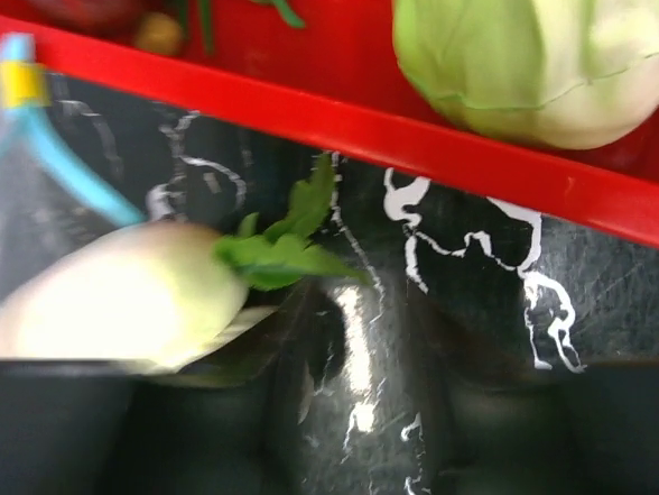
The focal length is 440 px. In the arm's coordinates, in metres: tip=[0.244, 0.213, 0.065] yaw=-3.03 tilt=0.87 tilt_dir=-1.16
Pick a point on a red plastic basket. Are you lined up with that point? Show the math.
Red plastic basket: pixel (325, 85)
Spot straight below the gripper: (397, 267)
Gap right in the image: about -0.030 m
Gap up in the image: about 0.081 m
Image right, in the arm's axes = (cos(yaw), sin(yaw)) = (cos(-3.03), sin(-3.03)) = (-0.994, -0.111)
Image up, in the arm's axes = (-sin(yaw), cos(yaw)) = (0.111, -0.994)
Move = gap right * image right + gap up * image up = -0.030 * (-0.994, -0.111) + 0.081 * (0.111, -0.994) = (0.039, -0.077) m
Goal = tip + move = (0.244, 0.213) + (0.039, -0.077) = (0.283, 0.136) m
Distance to move = sqrt(0.039^2 + (-0.077)^2) = 0.086 m
Lined up (within 0.02 m)? 0.086 >= 0.02, so no
